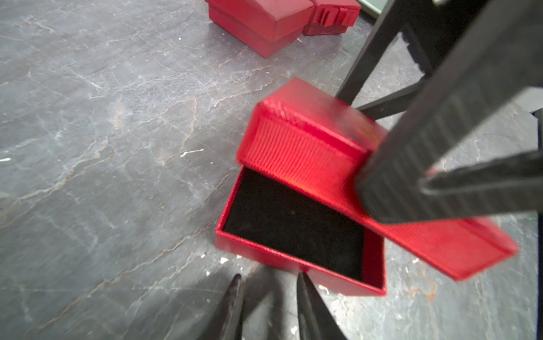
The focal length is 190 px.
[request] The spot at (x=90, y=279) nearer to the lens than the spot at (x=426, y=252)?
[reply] No
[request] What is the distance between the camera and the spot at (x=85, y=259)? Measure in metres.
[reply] 0.09 m
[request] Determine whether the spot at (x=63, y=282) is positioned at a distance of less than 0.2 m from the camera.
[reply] Yes
